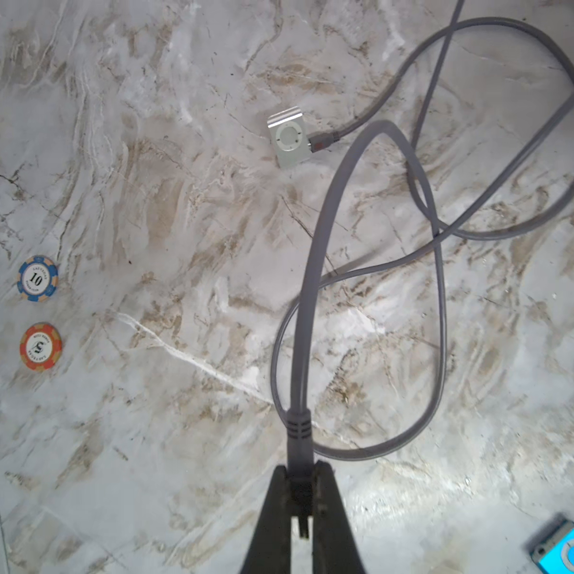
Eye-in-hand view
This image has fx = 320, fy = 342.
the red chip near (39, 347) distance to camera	29.4 centimetres
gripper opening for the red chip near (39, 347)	4.0 centimetres
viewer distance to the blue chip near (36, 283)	30.0 centimetres
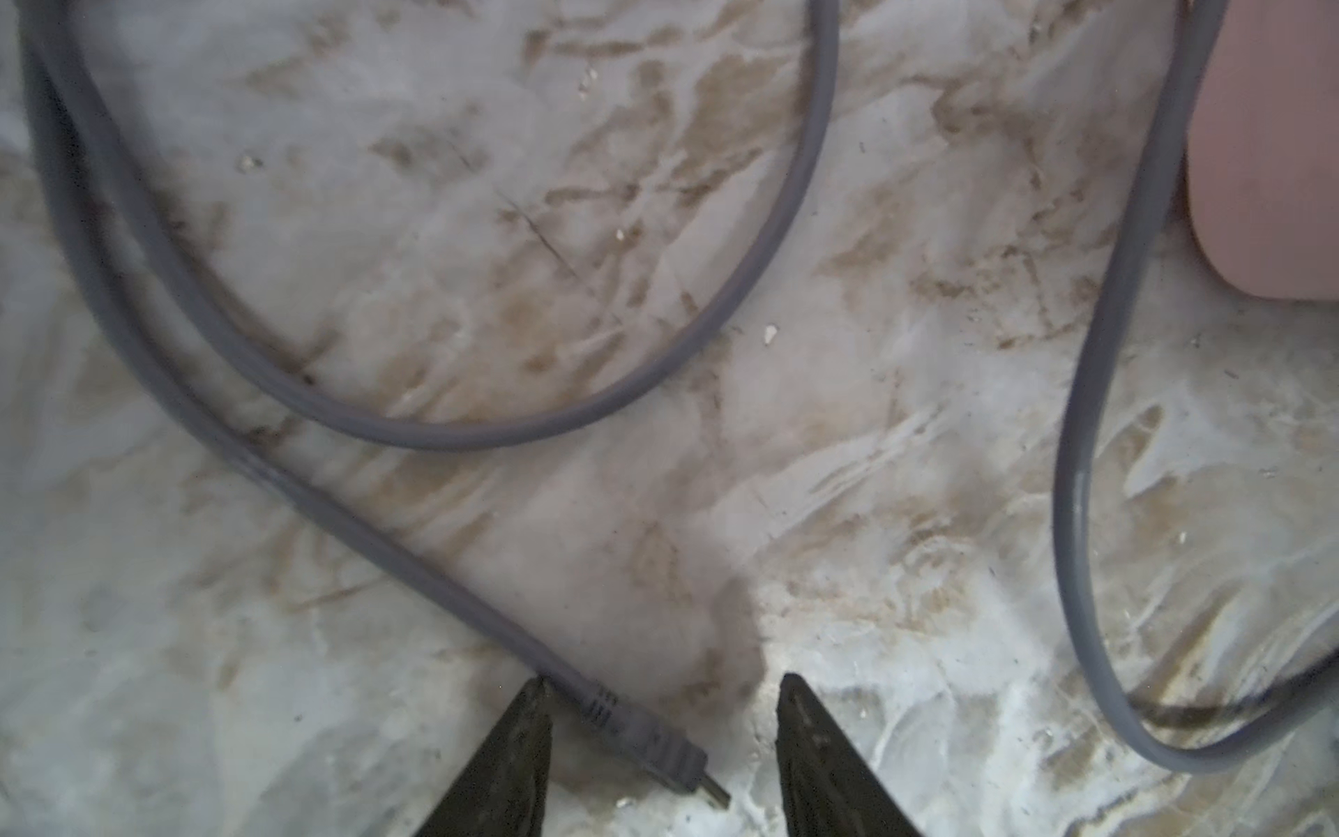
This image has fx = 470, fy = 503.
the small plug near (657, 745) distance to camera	9.9 centimetres
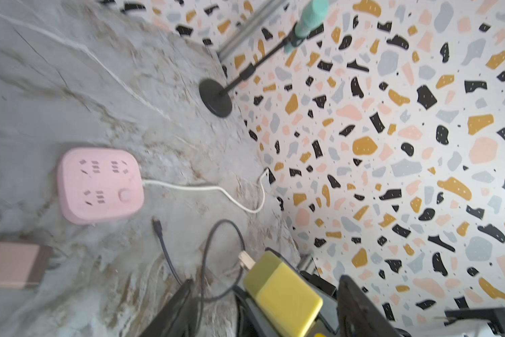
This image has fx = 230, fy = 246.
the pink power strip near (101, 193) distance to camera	31.5 centimetres
